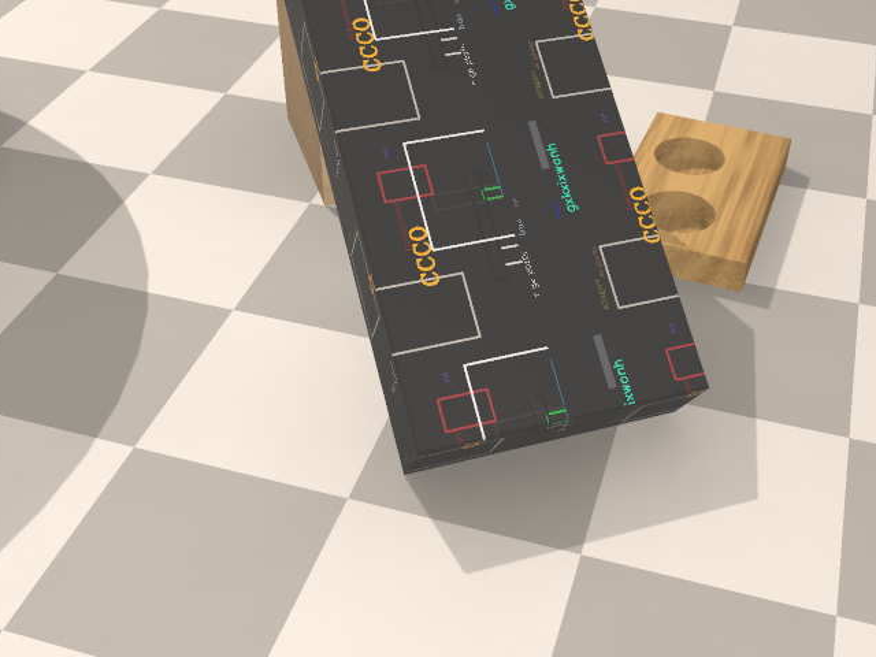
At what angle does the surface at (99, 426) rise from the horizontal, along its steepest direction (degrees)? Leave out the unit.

0

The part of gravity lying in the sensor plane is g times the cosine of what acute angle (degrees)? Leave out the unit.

40

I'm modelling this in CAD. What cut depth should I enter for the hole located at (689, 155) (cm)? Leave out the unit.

0.8

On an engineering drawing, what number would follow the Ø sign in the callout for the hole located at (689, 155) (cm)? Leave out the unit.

2.1

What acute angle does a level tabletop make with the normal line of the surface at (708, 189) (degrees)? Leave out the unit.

90

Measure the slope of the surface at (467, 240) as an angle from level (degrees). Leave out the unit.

33

